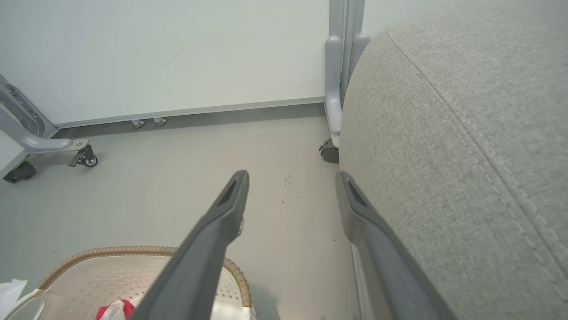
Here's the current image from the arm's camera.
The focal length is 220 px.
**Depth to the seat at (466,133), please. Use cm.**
13.1 cm

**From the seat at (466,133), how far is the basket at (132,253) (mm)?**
393 mm

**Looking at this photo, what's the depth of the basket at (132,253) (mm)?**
300 mm

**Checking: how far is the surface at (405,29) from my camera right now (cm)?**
24.5 cm

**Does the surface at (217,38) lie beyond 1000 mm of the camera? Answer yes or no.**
No

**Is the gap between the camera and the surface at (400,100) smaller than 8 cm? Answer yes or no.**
No

